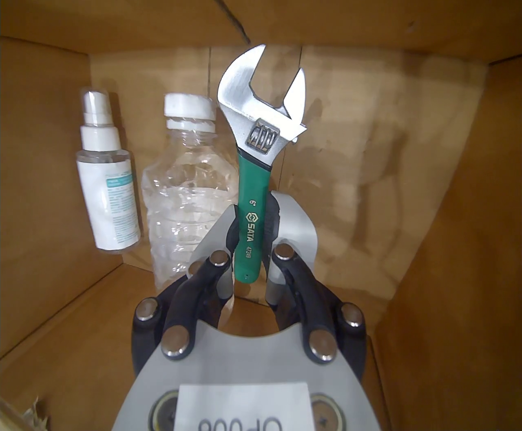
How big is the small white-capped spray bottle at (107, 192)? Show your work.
Real size: about 14.1 cm
Edge pixels: (93, 89), (116, 253)
Apparent size = sqrt((116 - 93)^2 + (253 - 89)^2) = 166 px
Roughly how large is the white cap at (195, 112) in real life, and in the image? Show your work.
Real size: about 3.3 cm
Edge pixels: (164, 110), (215, 114)
Apparent size = sqrt((215 - 164)^2 + (114 - 110)^2) = 51 px
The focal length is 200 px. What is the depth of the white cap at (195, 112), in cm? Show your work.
Distance from the camera = focal length * real size / apparent size = 200 * 3.3 / 51 = 12.9 cm
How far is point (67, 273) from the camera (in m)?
0.17
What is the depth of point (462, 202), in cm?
10.6
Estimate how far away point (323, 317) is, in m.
0.06
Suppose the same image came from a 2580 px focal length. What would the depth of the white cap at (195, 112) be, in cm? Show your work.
Distance from the camera = focal length * real size / apparent size = 2580 * 3.3 / 51 = 166.9 cm
